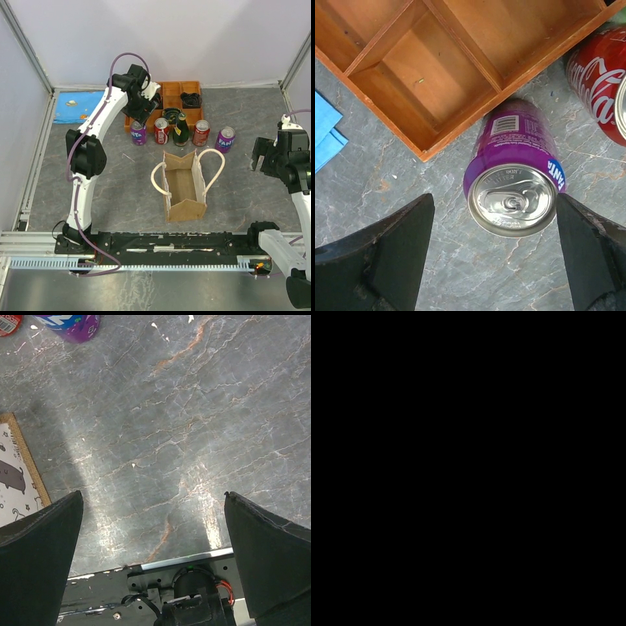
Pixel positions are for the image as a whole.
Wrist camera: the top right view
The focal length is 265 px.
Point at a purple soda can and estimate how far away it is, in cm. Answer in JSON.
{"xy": [514, 169], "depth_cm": 14.5}
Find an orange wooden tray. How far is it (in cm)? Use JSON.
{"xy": [446, 68], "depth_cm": 22.7}
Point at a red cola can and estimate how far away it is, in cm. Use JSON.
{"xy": [598, 95], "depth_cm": 13.4}
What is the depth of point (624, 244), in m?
0.076
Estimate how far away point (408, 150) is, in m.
0.272
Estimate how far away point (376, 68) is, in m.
0.228
